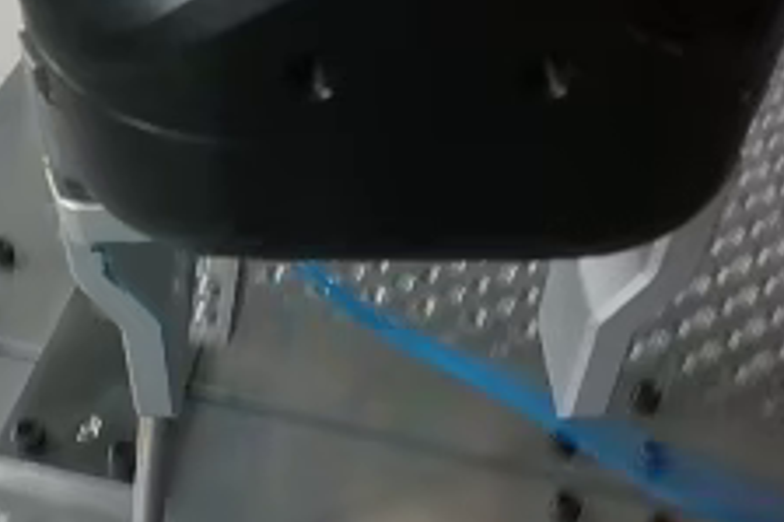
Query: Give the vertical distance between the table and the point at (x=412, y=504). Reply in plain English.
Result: Relative to the table, the height of the point at (x=412, y=504) is 0.0cm.
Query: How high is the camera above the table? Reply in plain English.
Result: The camera is 27.0cm above the table.
